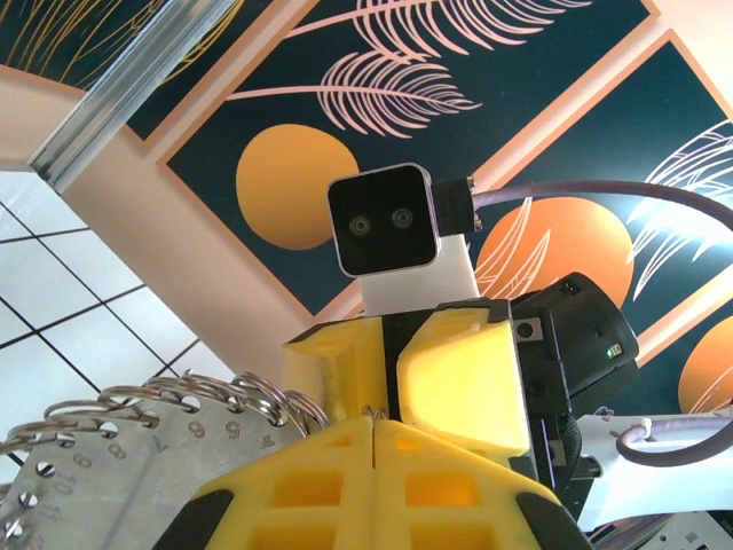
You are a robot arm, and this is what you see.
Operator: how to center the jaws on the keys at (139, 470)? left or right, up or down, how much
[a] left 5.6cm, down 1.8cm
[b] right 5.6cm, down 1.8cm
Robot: a
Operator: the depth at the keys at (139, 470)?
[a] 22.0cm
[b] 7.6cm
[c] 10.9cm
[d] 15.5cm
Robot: c
